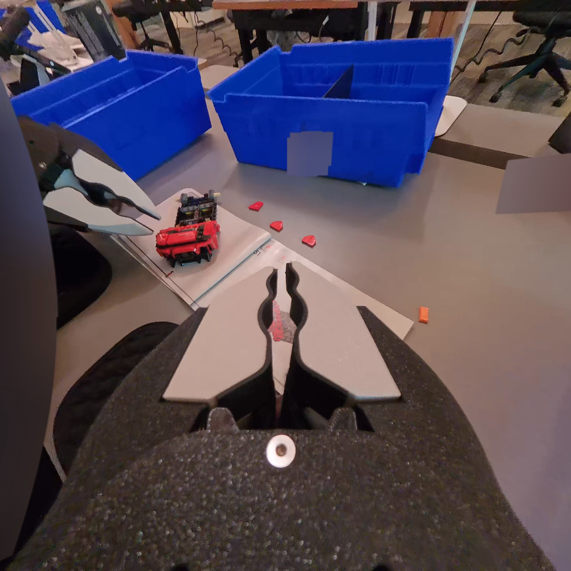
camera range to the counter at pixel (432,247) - 0.272 meters
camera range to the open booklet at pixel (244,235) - 0.305 meters
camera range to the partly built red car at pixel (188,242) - 0.274 meters
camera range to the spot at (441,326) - 0.221 meters
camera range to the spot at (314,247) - 0.289 meters
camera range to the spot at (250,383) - 0.068 meters
